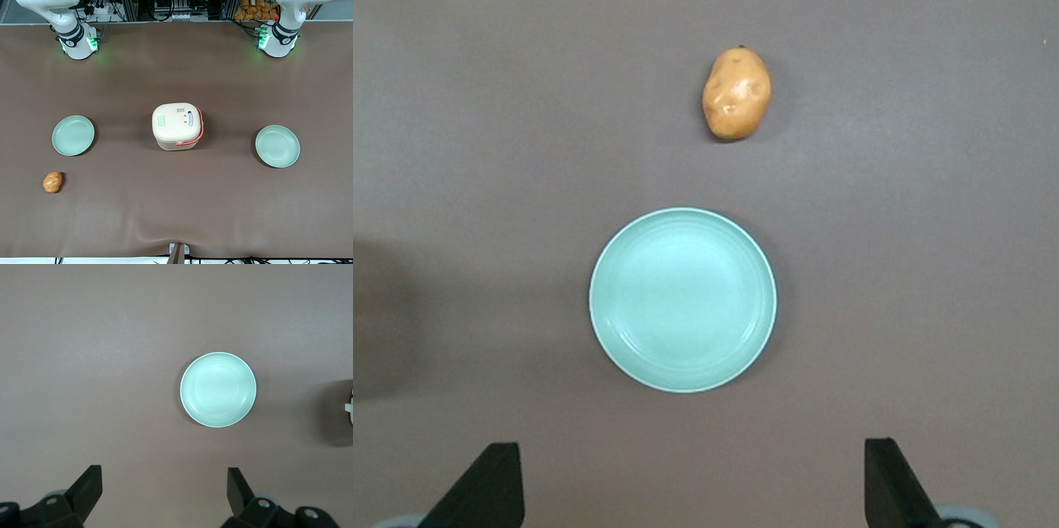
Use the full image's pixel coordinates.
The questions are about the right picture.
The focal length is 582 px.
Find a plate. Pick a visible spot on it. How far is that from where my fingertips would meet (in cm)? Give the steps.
Where the fingertips would meet: at (699, 435), depth: about 15.5 cm
Plate: at (683, 299), depth: about 63.1 cm
Ahead = object depth - fingertip depth = 63.1 - 15.5 = 47.6 cm
Right of the fingertips: about -4.7 cm
Down from the fingertips: about 1.7 cm
Distance = sqrt(ahead^2 + right^2 + down^2) = sqrt(47.6^2 + (-4.7)^2 + 1.7^2) = 47.9 cm
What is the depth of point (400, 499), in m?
0.659
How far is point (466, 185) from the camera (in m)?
0.633
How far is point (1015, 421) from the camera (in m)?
0.647
